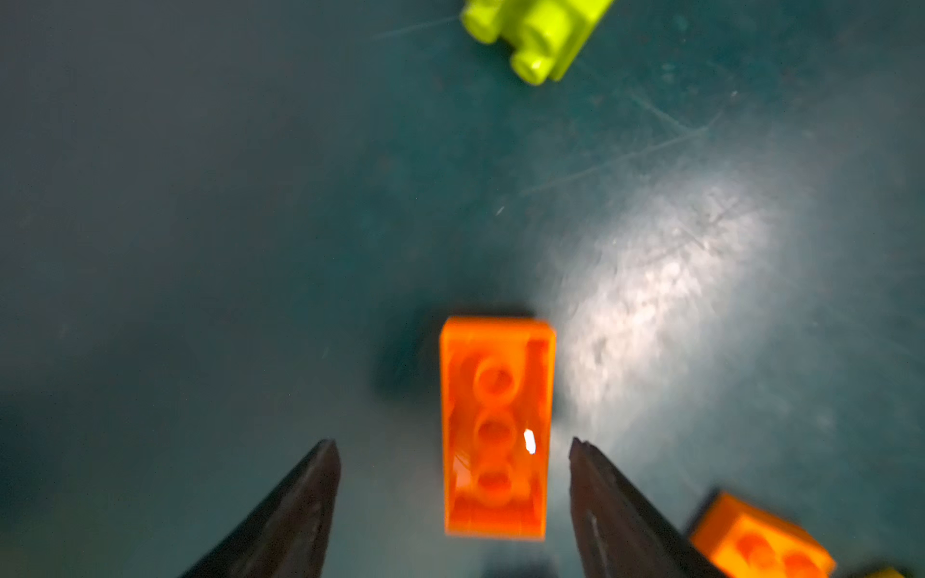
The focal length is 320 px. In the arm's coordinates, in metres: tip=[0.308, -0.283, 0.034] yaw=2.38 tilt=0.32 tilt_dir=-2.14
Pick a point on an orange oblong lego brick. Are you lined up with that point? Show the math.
Orange oblong lego brick: pixel (496, 426)
Going straight down, the gripper lands at: (458, 462)
Offset right in the picture ≈ 0.011 m
Offset up in the picture ≈ 0.012 m
Picture right, in the arm's axes = (cos(yaw), sin(yaw)) = (cos(2.38), sin(2.38)) = (-0.724, 0.690)
Picture up, in the arm's axes = (-sin(yaw), cos(yaw)) = (-0.690, -0.724)
Move = offset right * picture right + offset up * picture up = 0.011 * (-0.724, 0.690) + 0.012 * (-0.690, -0.724) = (-0.016, -0.001) m
Goal = tip + move = (0.308, -0.283) + (-0.016, -0.001) = (0.292, -0.284) m
Length of the move = sqrt((-0.016)^2 + (-0.001)^2) = 0.016 m
Lined up (within 0.02 m)? 0.016 < 0.02, so yes
